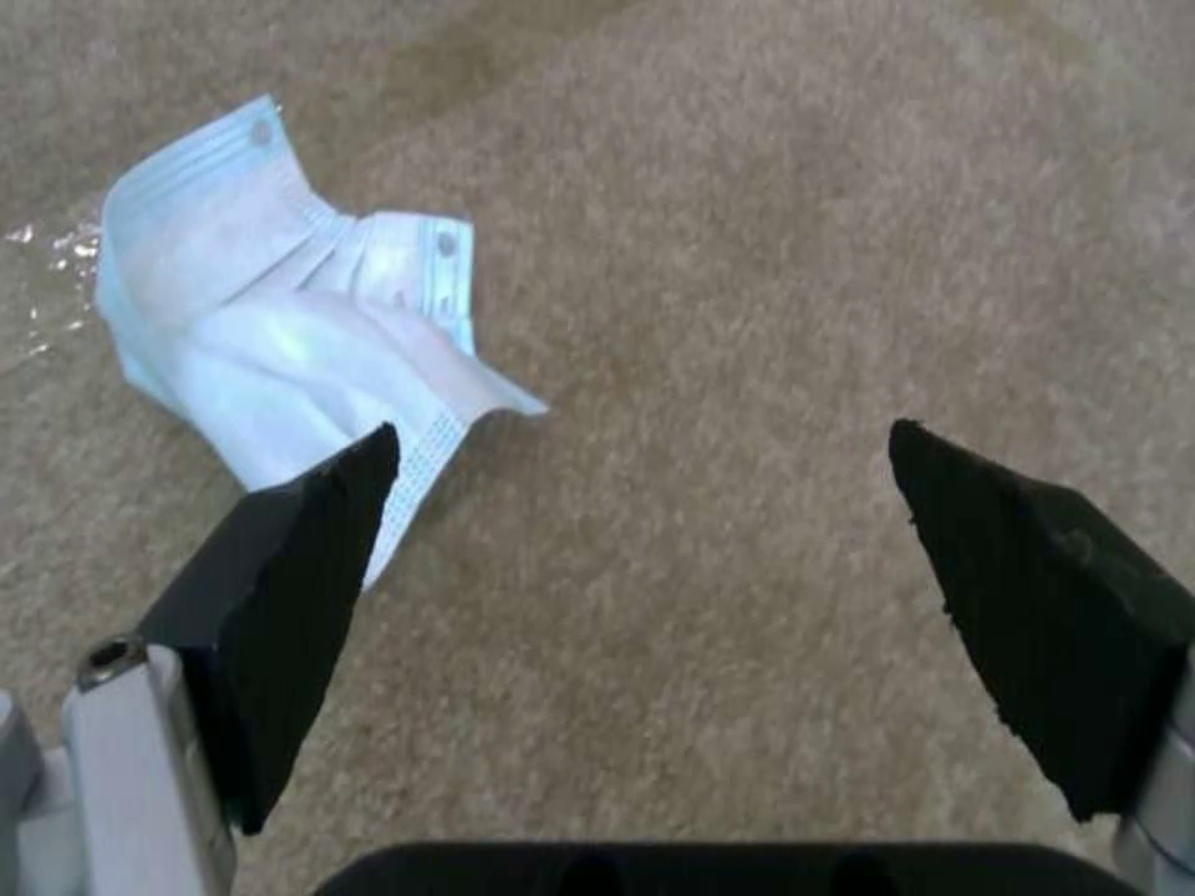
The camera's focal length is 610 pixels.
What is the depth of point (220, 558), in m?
0.083
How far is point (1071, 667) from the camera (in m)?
0.081
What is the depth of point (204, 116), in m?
0.239
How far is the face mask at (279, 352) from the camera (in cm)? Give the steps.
Real span: about 8.6 cm
Opposite edges: (205, 435), (405, 214)
Span in the image = sqrt((405 - 205)^2 + (435 - 214)^2) = 298 px
Distance from the camera = focal length * real span / span in the image = 610 * 8.6 / 298 = 17.6 cm
